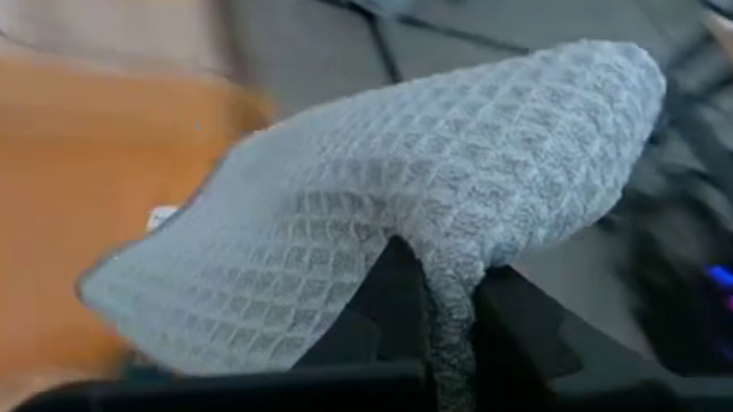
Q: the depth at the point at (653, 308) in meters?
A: 2.05
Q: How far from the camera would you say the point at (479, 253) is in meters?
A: 0.09
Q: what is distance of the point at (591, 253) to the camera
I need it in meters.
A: 2.12
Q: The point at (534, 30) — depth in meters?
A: 2.73
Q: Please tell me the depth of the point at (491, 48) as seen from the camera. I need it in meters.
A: 2.53
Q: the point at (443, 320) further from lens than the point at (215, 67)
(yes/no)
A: no
